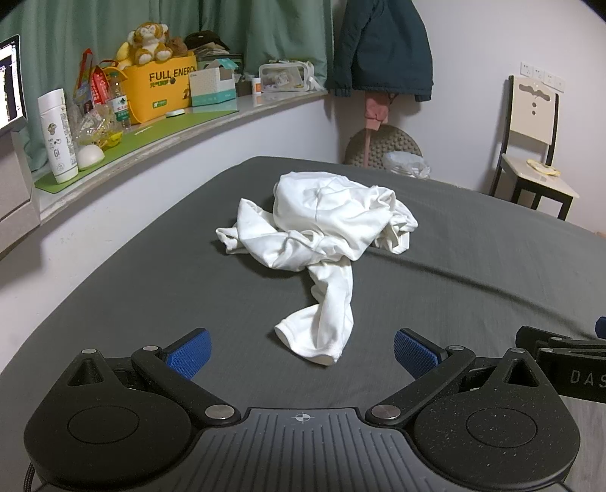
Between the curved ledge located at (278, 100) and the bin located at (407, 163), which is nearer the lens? Closer: the curved ledge
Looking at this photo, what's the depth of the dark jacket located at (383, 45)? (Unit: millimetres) I'd estimate 1005 millimetres.
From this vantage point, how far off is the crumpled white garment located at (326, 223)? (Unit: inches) About 15.7 inches.
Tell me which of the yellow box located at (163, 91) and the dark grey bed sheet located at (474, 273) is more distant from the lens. That's the yellow box.
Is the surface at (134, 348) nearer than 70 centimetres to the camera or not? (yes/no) yes
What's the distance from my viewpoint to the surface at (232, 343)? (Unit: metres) The surface at (232, 343) sits about 0.317 metres away.
